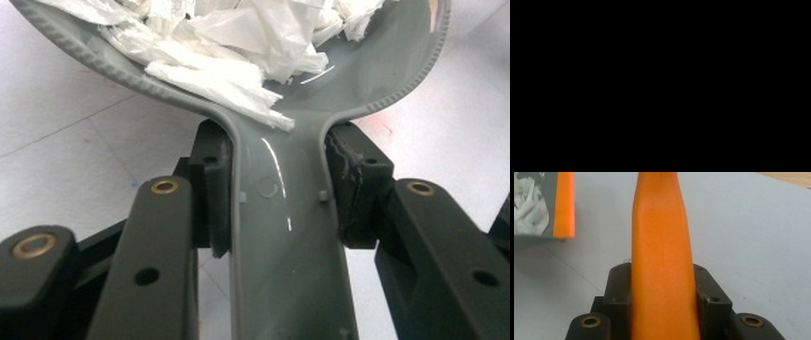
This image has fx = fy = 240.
Operator: Compute the depth of the surface at (688, 271) in camera coordinates. Spell it out.
Robot: nine centimetres
Operator: Determine the distance from the brush handle seen at (665, 291) to the surface at (601, 282). Spell it out.
Robot: eighteen centimetres
Operator: The surface at (745, 191): how much farther than the surface at (601, 282)? Spell it out.
Robot: eleven centimetres
Operator: Which one's further back, the surface at (695, 236) or the surface at (662, 224)?
Robot: the surface at (695, 236)
Operator: What's the camera-distance offset of the surface at (777, 177) beyond the surface at (709, 284)? Spell it out.
Robot: thirty-three centimetres
Operator: What depth does the camera see the brush handle seen at (665, 291) at? Spell it out.
Robot: eight centimetres
Operator: I'd like to know the distance between the surface at (662, 224) and the surface at (695, 236). Spell it out.
Robot: twenty-one centimetres
